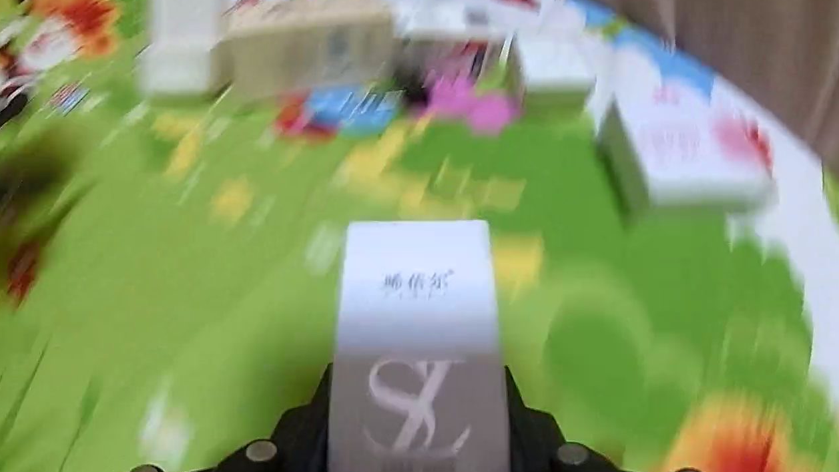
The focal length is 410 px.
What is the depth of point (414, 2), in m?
0.282
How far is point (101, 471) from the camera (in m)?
0.097
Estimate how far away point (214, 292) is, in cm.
14.5
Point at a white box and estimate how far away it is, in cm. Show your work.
Position in the image: (418, 380)
Edge pixels: (332, 374), (503, 374)
Size in the image = 503 - 332 = 171 px
True size ≈ 4.2 cm
Distance from the camera = focal length * true size / size in the image = 410 * 4.2 / 171 = 10.1 cm
